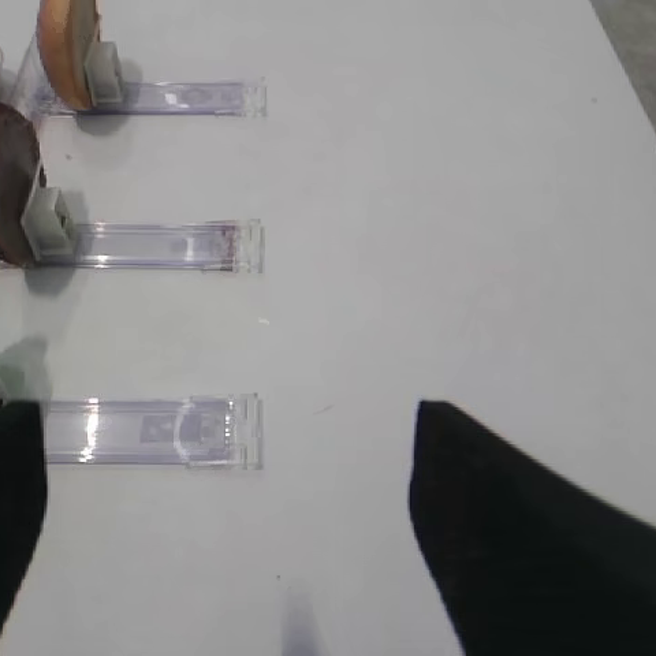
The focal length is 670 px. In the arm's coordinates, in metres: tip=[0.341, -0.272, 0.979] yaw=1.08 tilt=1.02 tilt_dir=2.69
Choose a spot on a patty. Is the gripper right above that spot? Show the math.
Patty: at (3, 181)
Where the gripper would land: (249, 651)
Error right in the picture ≈ -0.126 m
Error up in the picture ≈ 0.213 m
Picture right, in the arm's axes = (cos(yaw), sin(yaw)) = (cos(1.08), sin(1.08)) = (0.471, 0.882)
Picture up, in the arm's axes = (-sin(yaw), cos(yaw)) = (-0.882, 0.471)
Move = error right · picture right + error up · picture up = -0.126 · (0.471, 0.882) + 0.213 · (-0.882, 0.471) = (-0.247, -0.011) m
Target = tip + move = (0.341, -0.272) + (-0.247, -0.011) = (0.094, -0.283) m
Length of the move = √((-0.247)² + (-0.011)²) = 0.247 m
Lined up (within 0.02 m)? 0.247 ≥ 0.02, so no
